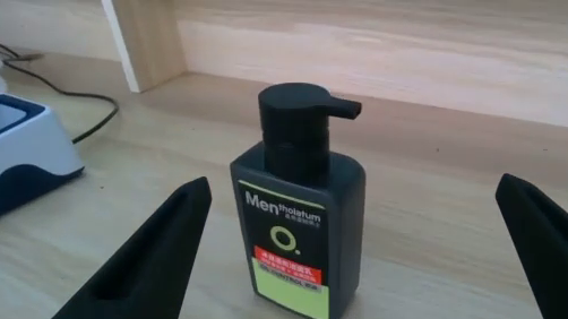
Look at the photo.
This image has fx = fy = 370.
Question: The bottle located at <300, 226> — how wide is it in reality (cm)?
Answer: 6.9

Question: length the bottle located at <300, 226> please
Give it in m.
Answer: 0.129

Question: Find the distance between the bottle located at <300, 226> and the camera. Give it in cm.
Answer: 19.1

